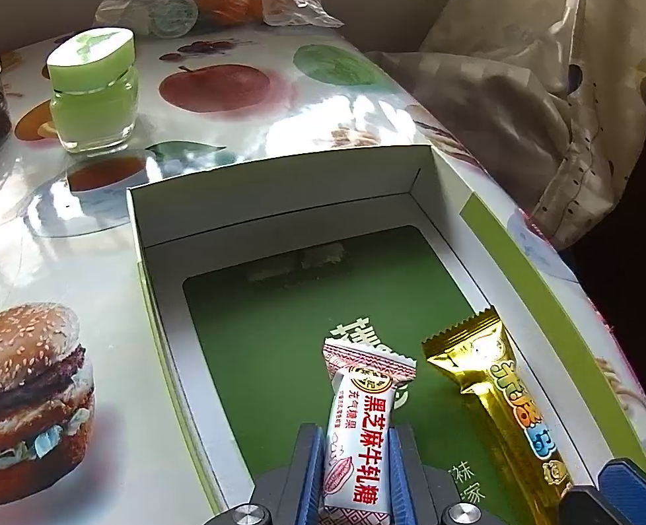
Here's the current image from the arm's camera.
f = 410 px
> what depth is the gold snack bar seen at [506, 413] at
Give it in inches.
That's 5.1in.
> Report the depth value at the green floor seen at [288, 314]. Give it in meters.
It's roughly 0.162m from the lens.
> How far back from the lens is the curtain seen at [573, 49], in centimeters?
Approximately 39.4cm.
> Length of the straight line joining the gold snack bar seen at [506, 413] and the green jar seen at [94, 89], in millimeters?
Close to 251mm.
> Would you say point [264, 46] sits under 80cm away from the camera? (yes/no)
Yes
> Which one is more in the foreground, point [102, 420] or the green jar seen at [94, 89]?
The closer one is point [102, 420].
